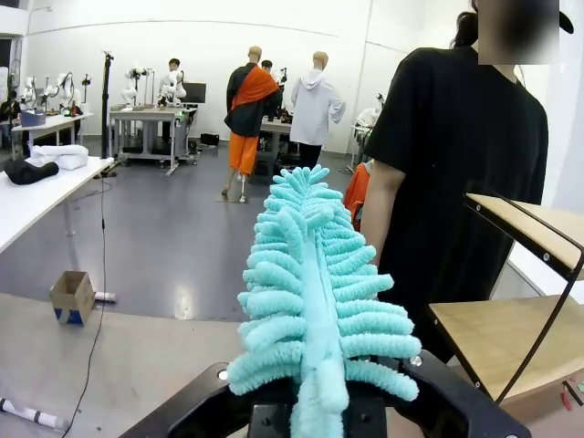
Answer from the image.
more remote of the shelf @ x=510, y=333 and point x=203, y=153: point x=203, y=153
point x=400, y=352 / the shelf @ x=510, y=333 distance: 0.44 metres
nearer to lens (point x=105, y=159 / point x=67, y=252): point x=105, y=159
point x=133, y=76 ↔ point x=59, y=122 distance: 1.47 metres
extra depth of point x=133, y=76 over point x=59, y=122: 1.04 metres
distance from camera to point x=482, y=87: 0.55 metres
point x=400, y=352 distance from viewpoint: 0.09 metres
